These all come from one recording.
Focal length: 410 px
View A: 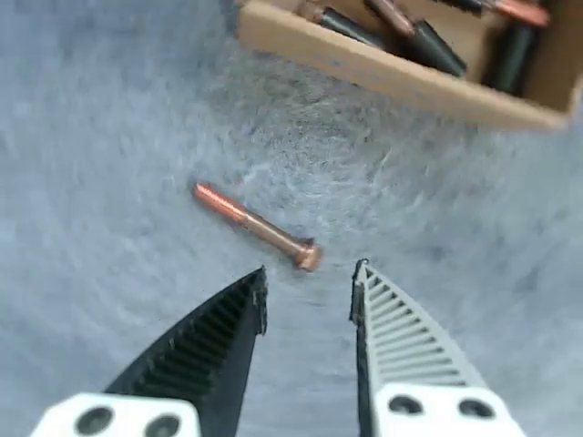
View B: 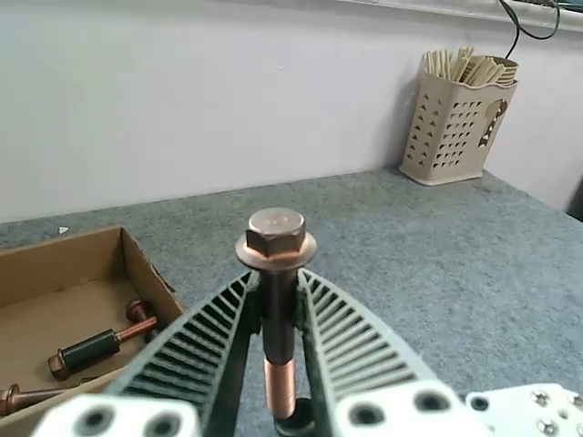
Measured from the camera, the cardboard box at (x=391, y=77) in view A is 185 mm away.
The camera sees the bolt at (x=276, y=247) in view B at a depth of 106 mm.
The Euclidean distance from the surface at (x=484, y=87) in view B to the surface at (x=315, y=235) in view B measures 367 mm.
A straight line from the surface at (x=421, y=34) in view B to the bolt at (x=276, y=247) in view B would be 593 mm long.
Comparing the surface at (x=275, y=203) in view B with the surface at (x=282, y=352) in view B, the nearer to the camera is the surface at (x=282, y=352) in view B.
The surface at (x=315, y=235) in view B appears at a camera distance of 483 mm.
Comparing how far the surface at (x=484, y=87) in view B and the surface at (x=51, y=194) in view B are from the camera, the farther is the surface at (x=484, y=87) in view B.
